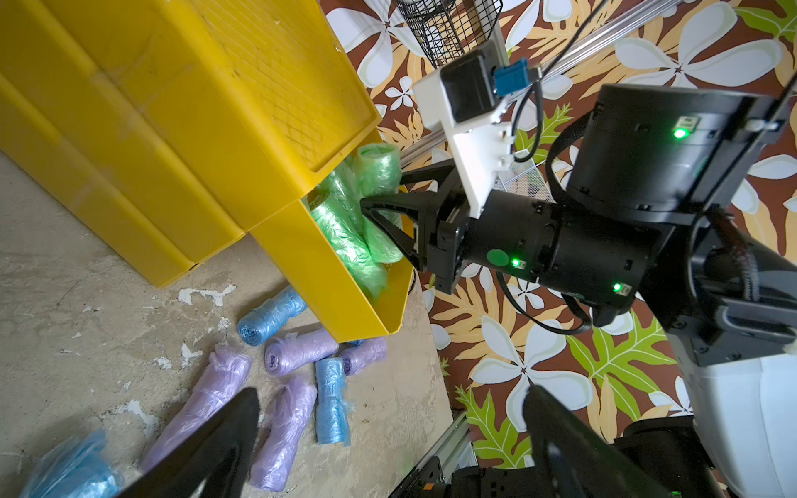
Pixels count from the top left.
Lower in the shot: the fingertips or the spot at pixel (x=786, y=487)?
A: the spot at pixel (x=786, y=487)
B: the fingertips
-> A
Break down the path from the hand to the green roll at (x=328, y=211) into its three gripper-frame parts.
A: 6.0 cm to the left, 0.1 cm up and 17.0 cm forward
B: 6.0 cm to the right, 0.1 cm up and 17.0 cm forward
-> A
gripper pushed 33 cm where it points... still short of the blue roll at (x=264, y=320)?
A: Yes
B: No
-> B
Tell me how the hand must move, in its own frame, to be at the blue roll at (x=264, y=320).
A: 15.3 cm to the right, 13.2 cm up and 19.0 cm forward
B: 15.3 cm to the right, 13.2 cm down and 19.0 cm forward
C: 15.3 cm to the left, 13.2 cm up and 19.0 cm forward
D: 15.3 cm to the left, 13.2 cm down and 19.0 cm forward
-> D
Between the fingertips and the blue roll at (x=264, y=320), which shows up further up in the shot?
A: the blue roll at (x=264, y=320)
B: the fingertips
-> A
